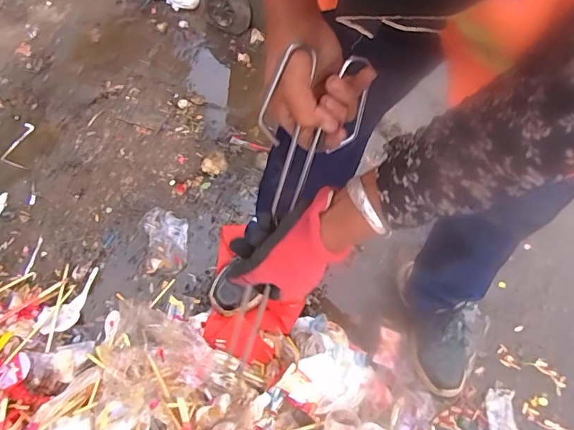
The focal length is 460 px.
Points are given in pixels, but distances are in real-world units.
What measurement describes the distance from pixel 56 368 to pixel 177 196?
473mm

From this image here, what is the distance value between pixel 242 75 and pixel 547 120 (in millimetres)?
1295

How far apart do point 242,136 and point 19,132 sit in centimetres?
65.8

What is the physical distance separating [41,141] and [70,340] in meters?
0.640

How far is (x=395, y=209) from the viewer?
34.8 centimetres

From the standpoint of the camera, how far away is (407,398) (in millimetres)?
894

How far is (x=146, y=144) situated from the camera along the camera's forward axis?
128.0 cm

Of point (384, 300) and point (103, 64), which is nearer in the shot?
point (384, 300)

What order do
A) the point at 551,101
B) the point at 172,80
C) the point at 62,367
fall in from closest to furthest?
the point at 551,101
the point at 62,367
the point at 172,80

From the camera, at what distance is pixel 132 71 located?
143.7cm

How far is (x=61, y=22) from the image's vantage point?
159.7cm

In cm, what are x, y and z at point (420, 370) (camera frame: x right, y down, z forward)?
(26.1, 30.2, 93.1)

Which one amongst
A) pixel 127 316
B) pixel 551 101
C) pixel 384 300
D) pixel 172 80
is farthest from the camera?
pixel 172 80

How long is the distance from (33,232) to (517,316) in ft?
3.766

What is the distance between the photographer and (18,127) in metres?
1.321

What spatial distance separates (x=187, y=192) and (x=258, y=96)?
1.409 feet

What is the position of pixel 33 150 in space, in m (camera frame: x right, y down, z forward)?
(-0.725, -0.188, 1.275)

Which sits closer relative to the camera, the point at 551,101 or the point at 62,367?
the point at 551,101

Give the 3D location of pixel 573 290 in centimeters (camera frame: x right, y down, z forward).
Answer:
(65.4, 17.0, 108.3)

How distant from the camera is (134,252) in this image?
3.573ft

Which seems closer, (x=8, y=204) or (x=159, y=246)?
(x=159, y=246)

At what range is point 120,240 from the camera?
1102 millimetres

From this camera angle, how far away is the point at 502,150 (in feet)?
0.927
